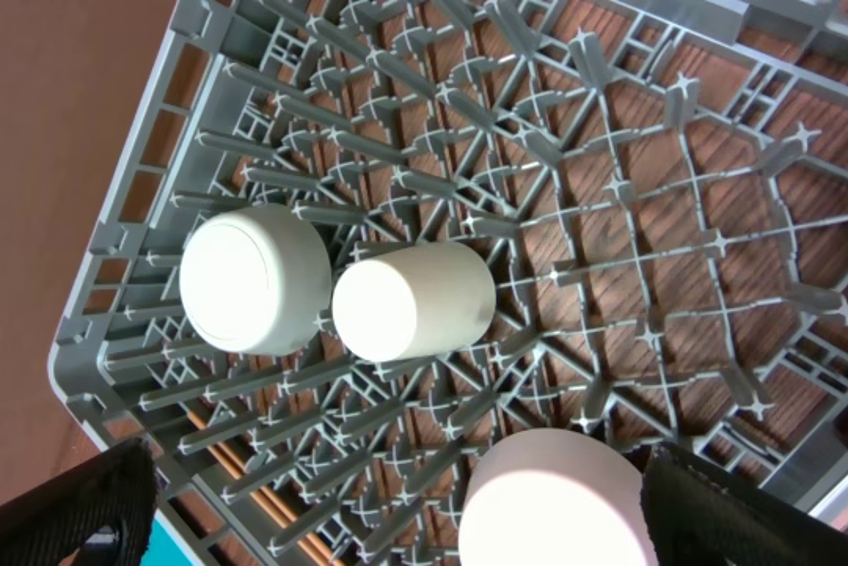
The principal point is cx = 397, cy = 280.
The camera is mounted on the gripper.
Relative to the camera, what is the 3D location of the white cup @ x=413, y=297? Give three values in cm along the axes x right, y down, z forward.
0.9, 0.9, 26.9

